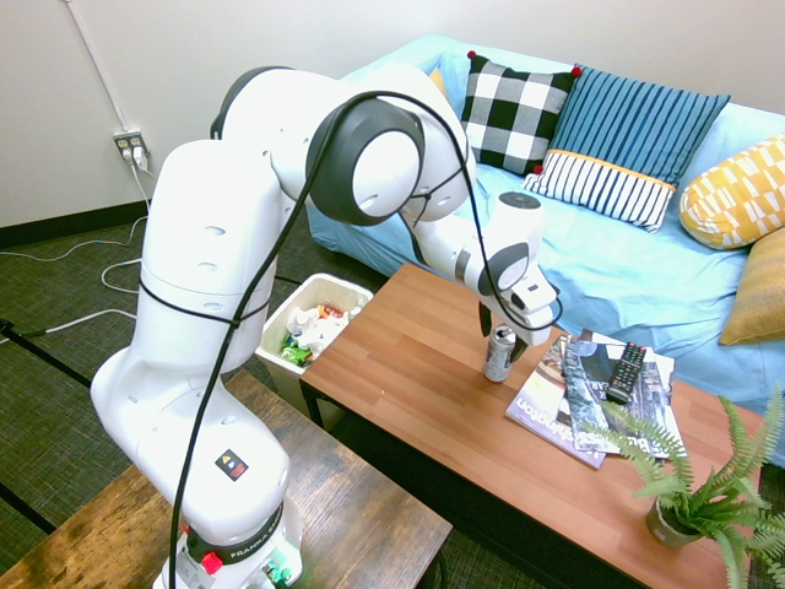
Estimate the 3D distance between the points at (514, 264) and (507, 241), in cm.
3.7
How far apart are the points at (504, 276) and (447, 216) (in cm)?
20.3
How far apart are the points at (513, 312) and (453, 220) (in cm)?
21.4
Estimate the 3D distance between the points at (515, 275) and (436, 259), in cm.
12.7
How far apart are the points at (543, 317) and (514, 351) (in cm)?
13.1
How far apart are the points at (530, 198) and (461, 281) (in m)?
0.170
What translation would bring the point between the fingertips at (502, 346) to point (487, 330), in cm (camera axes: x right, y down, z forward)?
-2.7, -3.2, 1.3
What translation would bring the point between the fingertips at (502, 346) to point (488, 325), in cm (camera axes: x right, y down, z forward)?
-2.6, -4.2, 0.5
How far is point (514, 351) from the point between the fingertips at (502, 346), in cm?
6.1
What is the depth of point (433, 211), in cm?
56.0
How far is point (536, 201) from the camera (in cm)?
75.9
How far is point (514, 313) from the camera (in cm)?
87.6
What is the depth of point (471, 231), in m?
0.760
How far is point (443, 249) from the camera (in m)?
0.767
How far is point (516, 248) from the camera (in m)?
0.739
